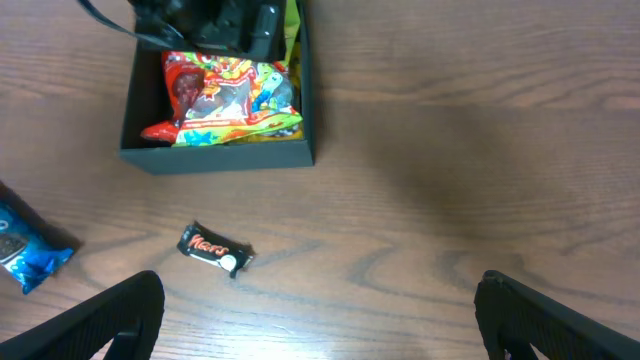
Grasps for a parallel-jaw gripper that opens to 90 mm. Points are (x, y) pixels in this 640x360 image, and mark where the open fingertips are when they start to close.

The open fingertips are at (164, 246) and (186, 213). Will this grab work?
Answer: No

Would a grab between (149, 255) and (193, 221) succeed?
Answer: No

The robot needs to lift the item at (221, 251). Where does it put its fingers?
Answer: [[201, 270], [221, 235]]

